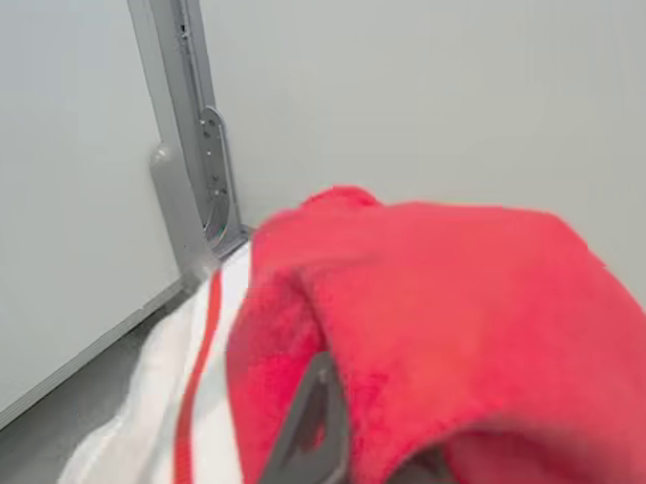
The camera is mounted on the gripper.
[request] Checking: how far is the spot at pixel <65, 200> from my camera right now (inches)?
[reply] Depth: 24.5 inches.
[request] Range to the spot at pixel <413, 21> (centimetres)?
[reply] The spot at pixel <413, 21> sits about 60.7 centimetres away.
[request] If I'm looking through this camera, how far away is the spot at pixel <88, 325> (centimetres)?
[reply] Roughly 68.4 centimetres from the viewpoint.
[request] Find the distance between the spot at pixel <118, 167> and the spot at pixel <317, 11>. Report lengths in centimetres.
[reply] I'd say 25.0 centimetres.
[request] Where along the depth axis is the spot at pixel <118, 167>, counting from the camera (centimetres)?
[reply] 66.5 centimetres, roughly.
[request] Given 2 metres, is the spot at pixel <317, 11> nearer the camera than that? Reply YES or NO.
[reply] YES.
